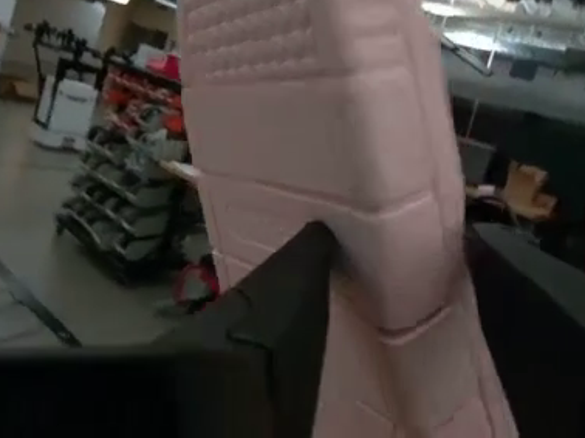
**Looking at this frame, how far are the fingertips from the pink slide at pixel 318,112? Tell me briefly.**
Measured from the fingertips, the pink slide at pixel 318,112 is 3.6 centimetres away.

